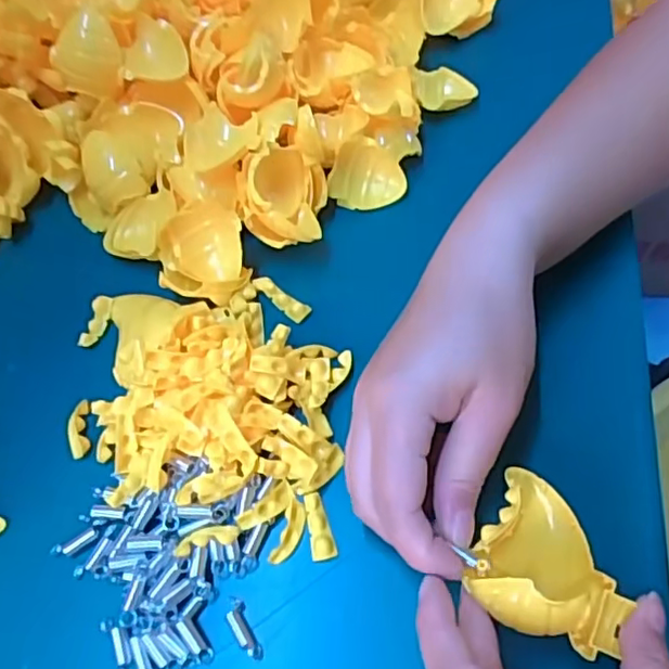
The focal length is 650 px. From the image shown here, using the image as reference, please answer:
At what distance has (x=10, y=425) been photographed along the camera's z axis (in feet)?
1.10

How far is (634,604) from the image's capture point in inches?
9.69

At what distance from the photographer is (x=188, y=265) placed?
1.149 ft

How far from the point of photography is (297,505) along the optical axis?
11.72 inches

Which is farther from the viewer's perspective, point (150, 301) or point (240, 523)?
point (150, 301)

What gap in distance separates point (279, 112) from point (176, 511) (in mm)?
219

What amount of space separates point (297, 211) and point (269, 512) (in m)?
0.17

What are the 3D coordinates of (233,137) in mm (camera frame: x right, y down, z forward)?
(-55, -109, 367)

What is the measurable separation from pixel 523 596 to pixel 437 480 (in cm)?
5.5

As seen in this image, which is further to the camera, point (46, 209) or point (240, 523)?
point (46, 209)

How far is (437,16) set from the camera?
0.44m

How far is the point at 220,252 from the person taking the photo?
0.35 metres

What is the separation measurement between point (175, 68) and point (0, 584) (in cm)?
30.1

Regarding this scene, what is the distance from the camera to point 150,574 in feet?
0.92

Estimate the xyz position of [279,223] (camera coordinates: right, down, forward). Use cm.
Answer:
(-2.9, -5.7, 34.1)

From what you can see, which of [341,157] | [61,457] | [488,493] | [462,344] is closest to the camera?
[462,344]

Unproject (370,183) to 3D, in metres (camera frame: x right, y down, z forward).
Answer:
(0.021, -0.087, 0.382)

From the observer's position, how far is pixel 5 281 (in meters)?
0.37

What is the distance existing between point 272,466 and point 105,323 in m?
0.13

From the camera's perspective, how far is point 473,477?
0.851 ft

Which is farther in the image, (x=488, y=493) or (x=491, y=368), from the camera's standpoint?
(x=488, y=493)

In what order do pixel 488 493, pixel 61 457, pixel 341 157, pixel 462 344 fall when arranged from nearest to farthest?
pixel 462 344 → pixel 488 493 → pixel 61 457 → pixel 341 157

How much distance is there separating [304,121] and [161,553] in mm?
239
